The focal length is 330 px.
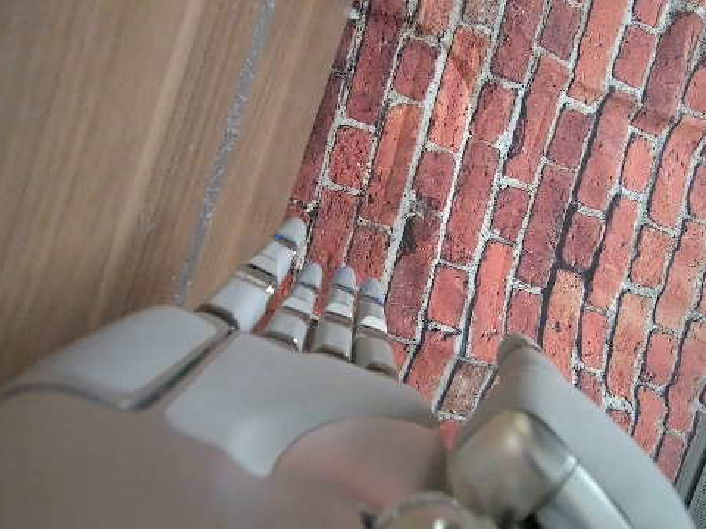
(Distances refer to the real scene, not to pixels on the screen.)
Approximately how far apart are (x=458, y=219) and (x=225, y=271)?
0.358m

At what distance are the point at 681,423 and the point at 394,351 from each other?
0.554m

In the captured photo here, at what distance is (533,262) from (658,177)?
0.875 feet

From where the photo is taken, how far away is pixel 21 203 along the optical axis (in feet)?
0.415

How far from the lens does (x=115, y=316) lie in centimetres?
19.8

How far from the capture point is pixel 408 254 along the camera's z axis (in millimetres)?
517

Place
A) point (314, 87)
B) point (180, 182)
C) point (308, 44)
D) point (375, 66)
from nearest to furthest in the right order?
point (180, 182) → point (308, 44) → point (314, 87) → point (375, 66)

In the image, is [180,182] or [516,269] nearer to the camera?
[180,182]

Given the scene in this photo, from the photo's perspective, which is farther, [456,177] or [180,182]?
[456,177]

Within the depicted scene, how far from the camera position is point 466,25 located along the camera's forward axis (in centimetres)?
51.7

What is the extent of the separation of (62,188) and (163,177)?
0.063m

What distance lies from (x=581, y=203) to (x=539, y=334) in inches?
8.64

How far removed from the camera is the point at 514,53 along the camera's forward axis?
522 mm

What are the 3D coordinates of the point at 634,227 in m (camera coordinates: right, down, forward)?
(0.493, -0.060, 0.544)

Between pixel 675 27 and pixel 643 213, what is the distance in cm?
28.8

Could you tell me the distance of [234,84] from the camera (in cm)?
24.7

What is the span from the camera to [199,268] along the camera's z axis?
282 millimetres

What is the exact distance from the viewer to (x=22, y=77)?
11.5 cm

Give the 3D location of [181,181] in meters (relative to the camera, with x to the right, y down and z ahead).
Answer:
(-0.108, -0.049, 0.220)

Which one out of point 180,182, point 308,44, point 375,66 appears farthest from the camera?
point 375,66

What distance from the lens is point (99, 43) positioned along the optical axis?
5.37 inches

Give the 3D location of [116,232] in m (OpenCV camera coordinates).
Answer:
(-0.120, -0.015, 0.178)

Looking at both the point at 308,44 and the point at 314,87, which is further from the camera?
the point at 314,87
